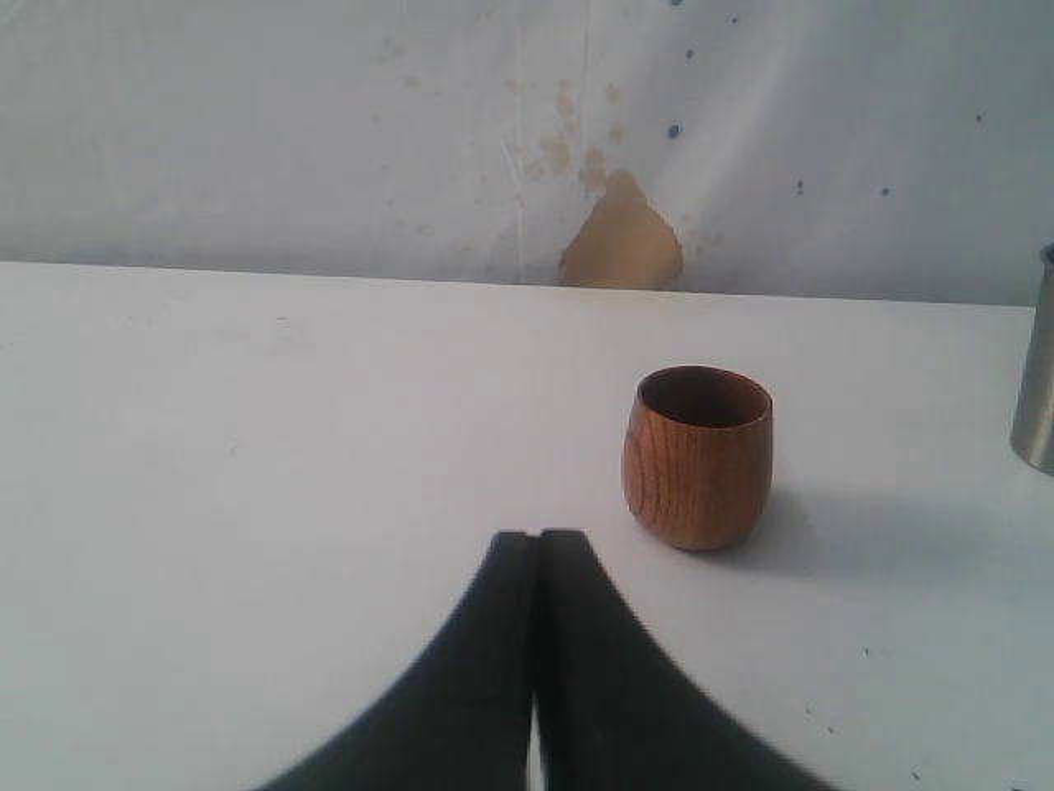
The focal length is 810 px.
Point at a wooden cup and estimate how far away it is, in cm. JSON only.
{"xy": [697, 454], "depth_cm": 38.1}
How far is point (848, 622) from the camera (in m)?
0.37
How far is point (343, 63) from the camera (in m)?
0.70
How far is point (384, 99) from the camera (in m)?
0.71
